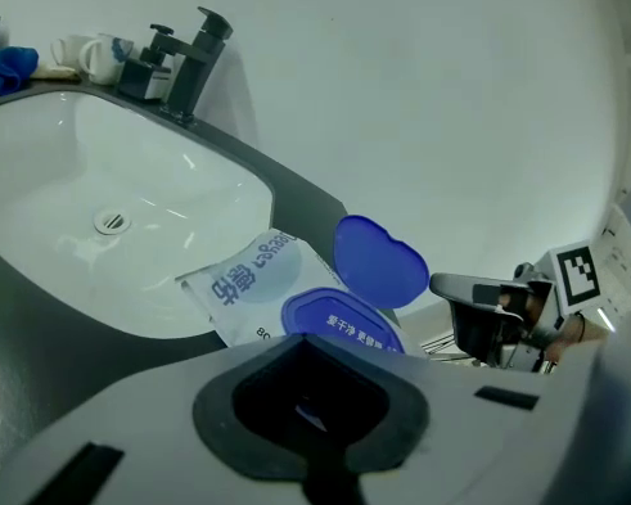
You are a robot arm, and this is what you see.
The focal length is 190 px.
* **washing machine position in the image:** washing machine not visible
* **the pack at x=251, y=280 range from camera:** 116 mm
